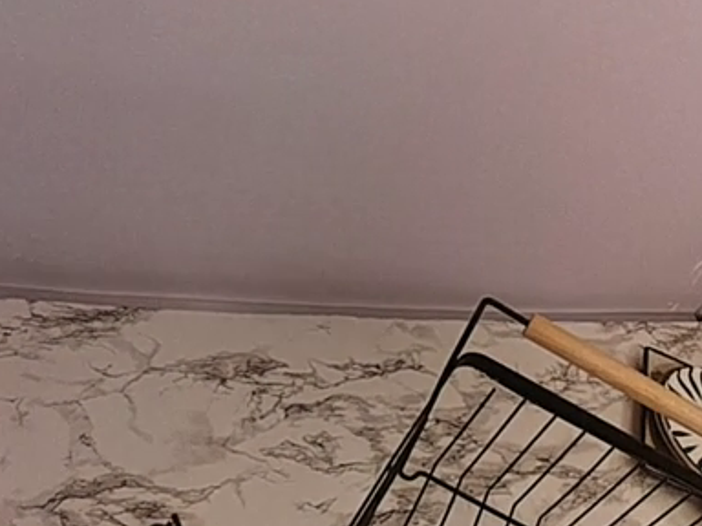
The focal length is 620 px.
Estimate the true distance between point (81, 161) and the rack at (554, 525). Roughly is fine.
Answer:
roughly 53 cm
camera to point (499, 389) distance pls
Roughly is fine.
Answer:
It's 63 cm away.
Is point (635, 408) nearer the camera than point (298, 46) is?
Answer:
No.
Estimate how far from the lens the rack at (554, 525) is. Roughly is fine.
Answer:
I'd estimate 51 cm.
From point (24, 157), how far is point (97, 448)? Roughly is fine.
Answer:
About 25 cm.
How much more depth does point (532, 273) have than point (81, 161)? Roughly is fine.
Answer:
22 cm, approximately.
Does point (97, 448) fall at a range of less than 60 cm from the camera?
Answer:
Yes.
